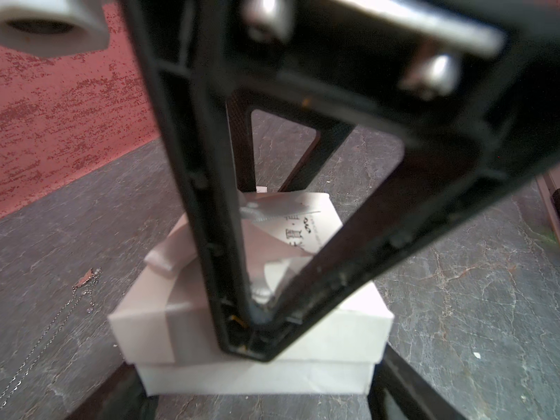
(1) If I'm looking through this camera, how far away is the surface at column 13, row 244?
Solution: The camera is 310 mm from the surface at column 13, row 244.
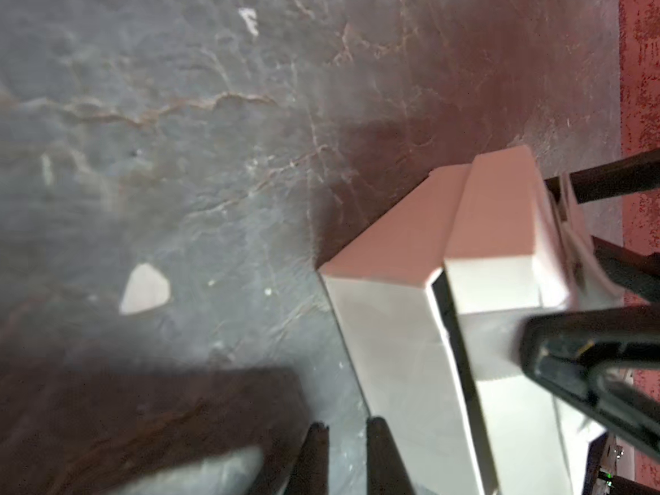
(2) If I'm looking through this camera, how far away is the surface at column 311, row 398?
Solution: The camera is 105 mm from the surface at column 311, row 398.
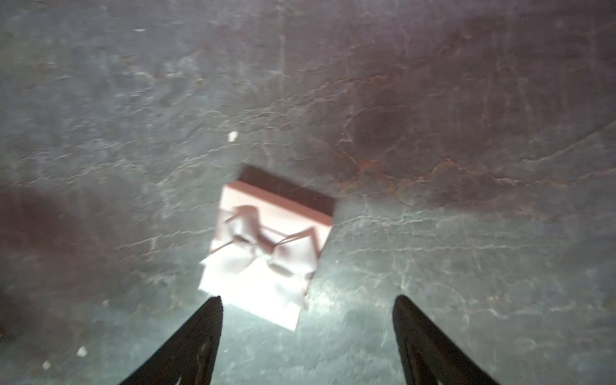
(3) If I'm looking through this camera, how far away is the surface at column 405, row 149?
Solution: The camera is 140 mm from the surface at column 405, row 149.
